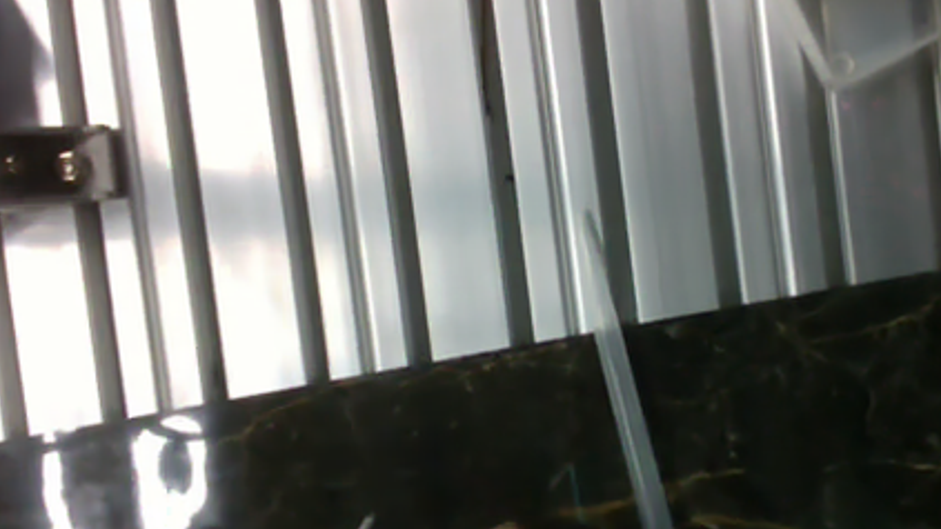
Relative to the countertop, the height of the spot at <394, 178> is 0.0 inches.
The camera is 14.8 inches above the countertop.
